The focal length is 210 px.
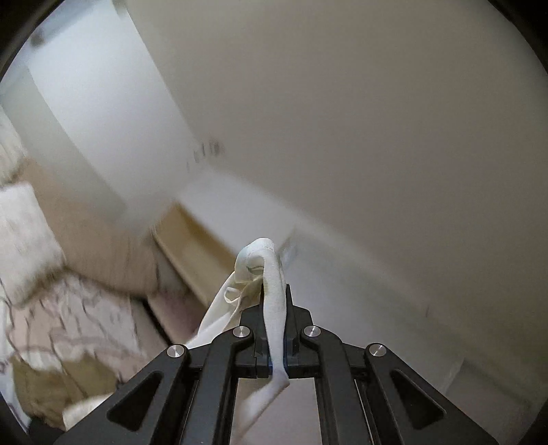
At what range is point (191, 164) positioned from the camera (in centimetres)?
123.5

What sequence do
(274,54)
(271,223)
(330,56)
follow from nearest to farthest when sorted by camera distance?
(330,56)
(274,54)
(271,223)

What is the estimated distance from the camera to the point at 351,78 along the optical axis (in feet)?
1.273

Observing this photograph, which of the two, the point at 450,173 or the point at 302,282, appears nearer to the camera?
the point at 450,173

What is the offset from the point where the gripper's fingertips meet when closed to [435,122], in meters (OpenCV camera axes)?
(0.358, -0.288, 0.192)

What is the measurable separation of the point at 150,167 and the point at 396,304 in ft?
4.724

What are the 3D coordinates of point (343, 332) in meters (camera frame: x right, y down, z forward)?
(0.272, 0.392, 0.753)

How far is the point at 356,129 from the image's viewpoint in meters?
0.513

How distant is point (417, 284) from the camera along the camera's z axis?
2.606ft

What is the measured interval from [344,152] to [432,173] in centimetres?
28.2

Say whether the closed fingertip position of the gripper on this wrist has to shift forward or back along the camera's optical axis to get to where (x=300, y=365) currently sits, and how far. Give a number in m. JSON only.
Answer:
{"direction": "back", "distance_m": 0.060}

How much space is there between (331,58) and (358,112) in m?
0.165

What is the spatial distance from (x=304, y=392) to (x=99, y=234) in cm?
114.3

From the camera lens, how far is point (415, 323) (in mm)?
709

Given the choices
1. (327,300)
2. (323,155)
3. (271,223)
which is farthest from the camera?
(271,223)

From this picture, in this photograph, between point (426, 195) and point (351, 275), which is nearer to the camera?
point (426, 195)

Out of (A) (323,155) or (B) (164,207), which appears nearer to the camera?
(A) (323,155)

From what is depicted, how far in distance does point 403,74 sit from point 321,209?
0.662 metres

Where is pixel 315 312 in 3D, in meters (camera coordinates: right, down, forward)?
(0.166, 0.315, 0.811)

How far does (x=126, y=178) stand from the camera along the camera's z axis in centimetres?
93.2

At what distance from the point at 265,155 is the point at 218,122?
300 millimetres

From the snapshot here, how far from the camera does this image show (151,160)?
1.007 meters

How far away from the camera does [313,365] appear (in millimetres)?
68

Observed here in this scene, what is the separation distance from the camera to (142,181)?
1022mm

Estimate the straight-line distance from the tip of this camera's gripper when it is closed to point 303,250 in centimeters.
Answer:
82.3

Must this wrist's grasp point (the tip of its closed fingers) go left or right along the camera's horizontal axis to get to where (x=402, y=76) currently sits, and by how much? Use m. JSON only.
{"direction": "right", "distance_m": 0.269}

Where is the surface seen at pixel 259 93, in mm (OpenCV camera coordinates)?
(-54, -492, 616)
